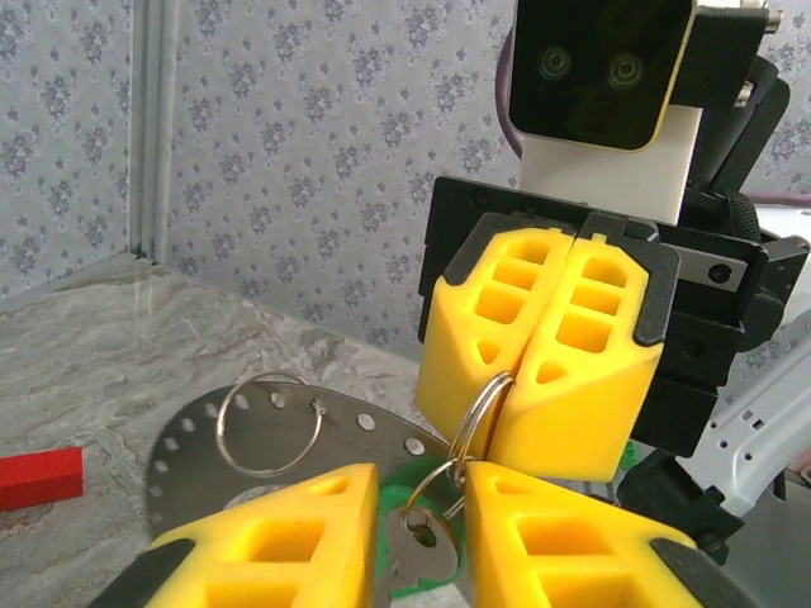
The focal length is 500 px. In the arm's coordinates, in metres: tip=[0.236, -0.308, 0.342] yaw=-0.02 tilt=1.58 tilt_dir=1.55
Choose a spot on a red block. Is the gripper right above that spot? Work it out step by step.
Red block: at (38, 475)
Where the gripper would land: below the picture
Error right in the picture: about -0.234 m
Error up in the picture: about 0.219 m
Picture right, in the arm's axes = (cos(yaw), sin(yaw)) = (cos(-0.02), sin(-0.02)) = (1.000, -0.020)
Picture up, in the arm's axes = (-sin(yaw), cos(yaw)) = (0.020, 1.000)
Move = error right * picture right + error up * picture up = -0.234 * (1.000, -0.020) + 0.219 * (0.020, 1.000) = (-0.230, 0.224) m
Target = tip + move = (0.236, -0.308) + (-0.230, 0.224) = (0.006, -0.084) m
Length of the move = sqrt((-0.230)^2 + 0.224^2) = 0.321 m
Lined up (within 0.02 m)? 0.321 >= 0.02, so no
